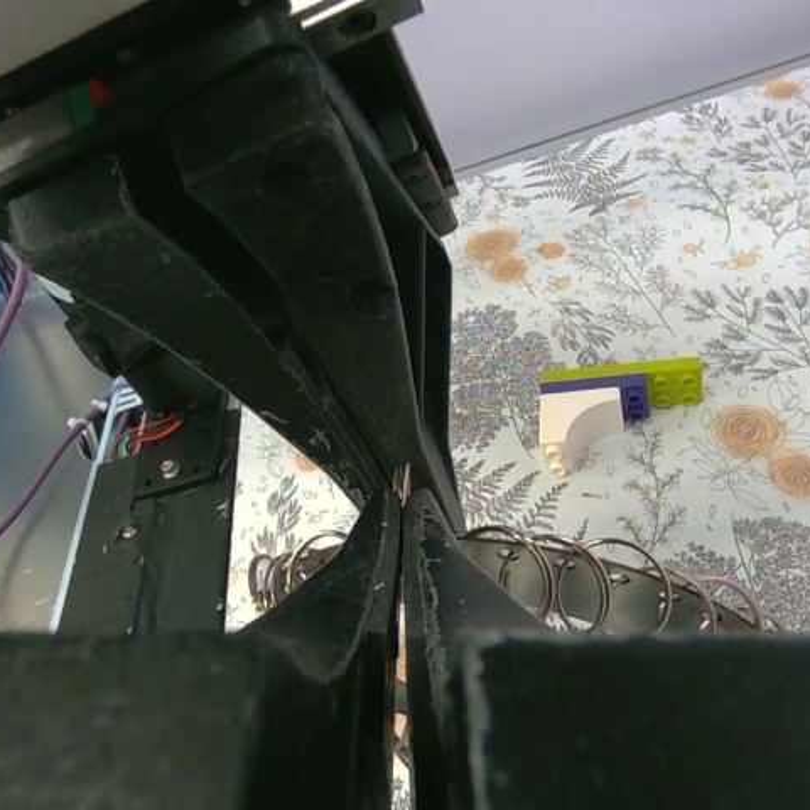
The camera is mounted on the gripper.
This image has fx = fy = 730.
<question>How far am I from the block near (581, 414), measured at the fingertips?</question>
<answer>Distance is 30.6 cm.</answer>
